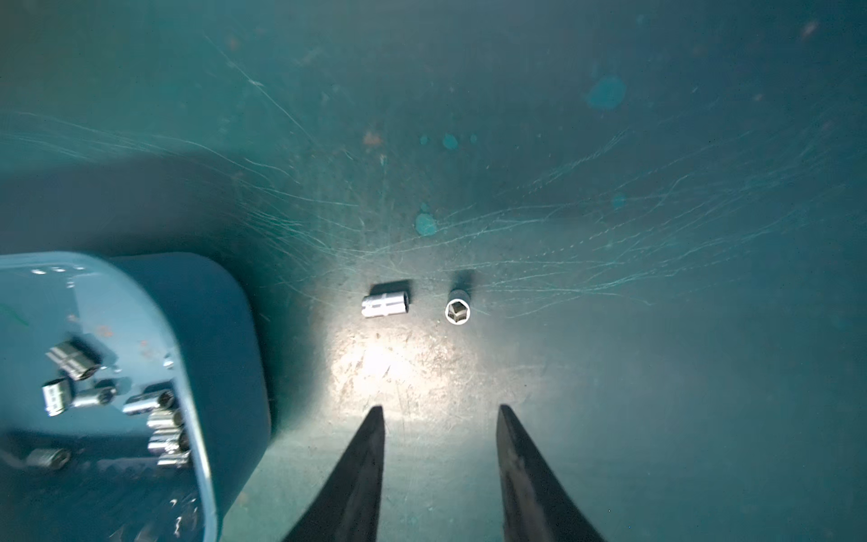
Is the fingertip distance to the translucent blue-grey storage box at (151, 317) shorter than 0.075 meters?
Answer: no
